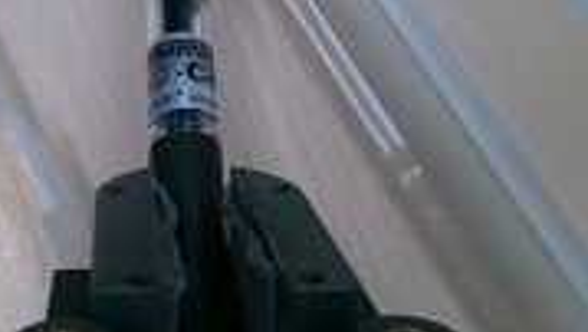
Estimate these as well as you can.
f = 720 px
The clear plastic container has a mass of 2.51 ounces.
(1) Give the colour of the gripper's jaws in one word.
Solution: Black
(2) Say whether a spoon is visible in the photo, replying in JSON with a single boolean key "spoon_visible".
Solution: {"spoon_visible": false}
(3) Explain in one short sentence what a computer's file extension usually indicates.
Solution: A file extension usually indicates the type of data the file holds.
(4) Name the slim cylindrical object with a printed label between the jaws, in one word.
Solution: Pen
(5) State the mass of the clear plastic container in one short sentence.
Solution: The clear plastic container has a mass of 2.51 ounces.
(6) Measure how far the pen located at (182, 31) and the box wall located at (425, 113) are from each other.
Solution: 5.5 centimeters
(7) Quick one: the box wall located at (425, 113) nearer the lens than the pen located at (182, 31)? True or false?
Solution: false
